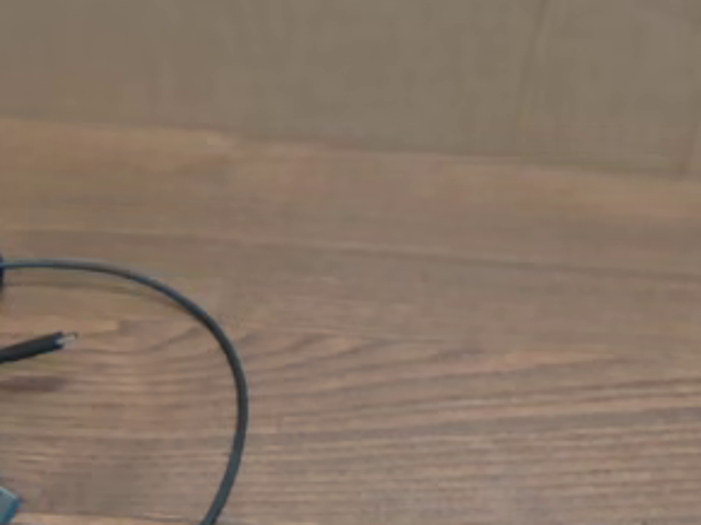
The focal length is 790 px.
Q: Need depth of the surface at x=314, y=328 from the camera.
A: 40.8 cm
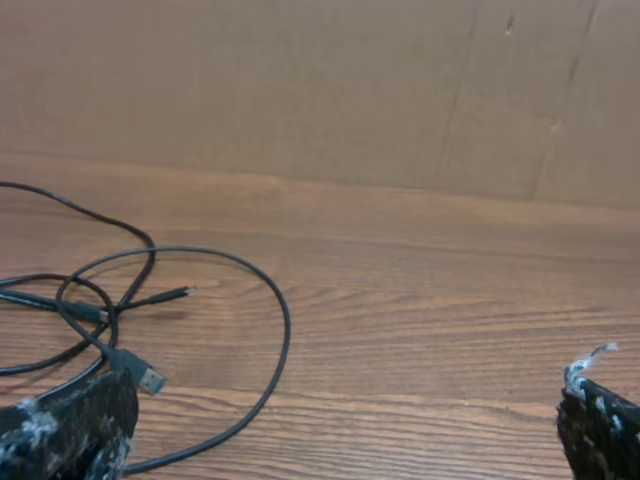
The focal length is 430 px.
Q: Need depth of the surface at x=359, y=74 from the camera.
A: 54.7 cm
